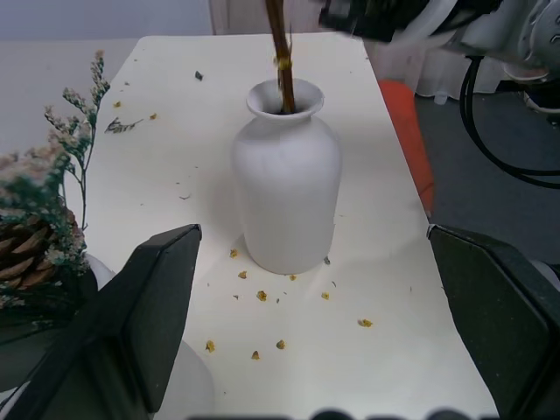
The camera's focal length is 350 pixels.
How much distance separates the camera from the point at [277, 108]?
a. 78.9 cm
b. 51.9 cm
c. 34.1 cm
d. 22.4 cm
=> d. 22.4 cm
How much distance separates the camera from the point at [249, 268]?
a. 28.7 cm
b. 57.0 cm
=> a. 28.7 cm
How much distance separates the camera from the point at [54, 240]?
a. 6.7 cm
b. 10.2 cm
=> b. 10.2 cm
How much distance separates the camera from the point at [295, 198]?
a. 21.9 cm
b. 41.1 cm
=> a. 21.9 cm
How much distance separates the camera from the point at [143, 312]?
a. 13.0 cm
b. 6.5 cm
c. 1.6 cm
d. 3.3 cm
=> b. 6.5 cm
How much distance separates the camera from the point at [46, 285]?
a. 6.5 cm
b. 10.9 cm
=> b. 10.9 cm
